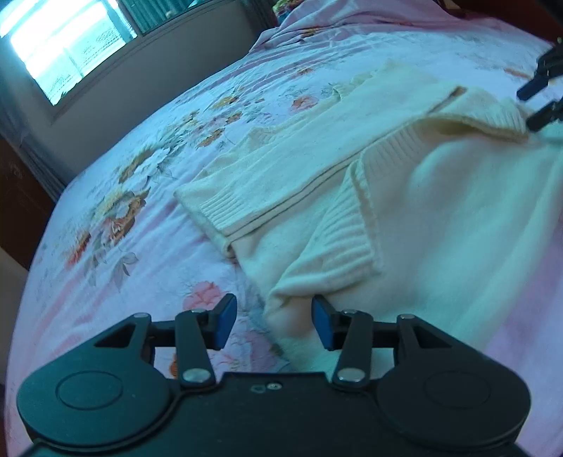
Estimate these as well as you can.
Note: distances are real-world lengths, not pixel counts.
[request] Say how far point x=388, y=216 is from point x=80, y=321. No need to be exact.
[reply] 39 cm
[request] Seen from the camera, which is farther off, point x=330, y=31 or point x=360, y=82?
[reply] point x=330, y=31
[request] which one is more distant point x=80, y=321 or point x=447, y=117
[reply] point x=80, y=321
[request] In this picture, how far from the camera is point x=299, y=204? No need to be exact.
[reply] 23 cm
